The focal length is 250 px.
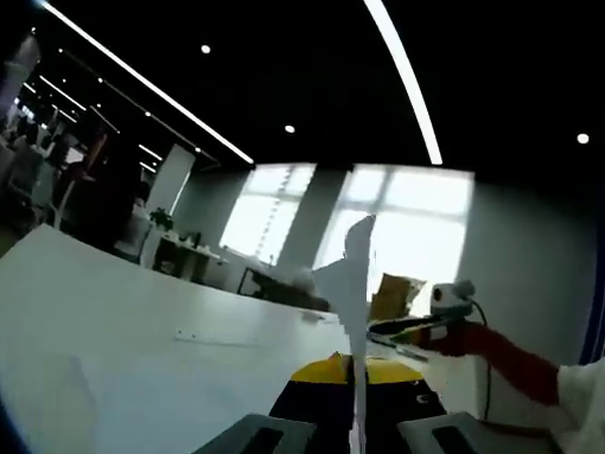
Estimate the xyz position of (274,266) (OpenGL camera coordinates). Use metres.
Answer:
(-0.420, -0.570, -3.658)

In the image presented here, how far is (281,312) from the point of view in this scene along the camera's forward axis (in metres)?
1.245

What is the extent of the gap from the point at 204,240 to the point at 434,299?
5.378 metres

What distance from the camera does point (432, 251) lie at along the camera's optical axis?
2422 millimetres

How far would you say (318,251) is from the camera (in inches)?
129.45

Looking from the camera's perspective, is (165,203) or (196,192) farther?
(196,192)

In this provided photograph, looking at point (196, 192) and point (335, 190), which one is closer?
point (335, 190)

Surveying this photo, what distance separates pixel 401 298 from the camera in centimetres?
162.4

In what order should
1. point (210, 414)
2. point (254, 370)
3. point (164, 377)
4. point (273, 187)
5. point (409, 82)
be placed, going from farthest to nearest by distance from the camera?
point (273, 187) → point (409, 82) → point (254, 370) → point (164, 377) → point (210, 414)

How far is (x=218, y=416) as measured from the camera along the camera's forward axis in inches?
9.70

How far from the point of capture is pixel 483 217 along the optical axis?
2.181 meters

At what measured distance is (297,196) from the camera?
4015 mm

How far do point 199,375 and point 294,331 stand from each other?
2.043ft

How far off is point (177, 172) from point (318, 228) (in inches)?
158.56

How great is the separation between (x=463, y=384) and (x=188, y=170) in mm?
6336

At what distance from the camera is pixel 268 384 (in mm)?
402

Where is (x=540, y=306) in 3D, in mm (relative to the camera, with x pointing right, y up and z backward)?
(2191, -741, -1445)

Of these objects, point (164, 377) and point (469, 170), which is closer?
point (164, 377)

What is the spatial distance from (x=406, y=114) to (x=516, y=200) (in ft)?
5.423

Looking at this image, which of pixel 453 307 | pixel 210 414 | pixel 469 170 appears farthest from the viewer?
pixel 469 170

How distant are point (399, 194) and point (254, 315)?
8.447ft

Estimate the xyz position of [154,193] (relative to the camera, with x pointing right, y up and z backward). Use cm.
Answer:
(-347.1, 78.9, -502.9)

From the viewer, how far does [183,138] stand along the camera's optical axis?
4958 mm
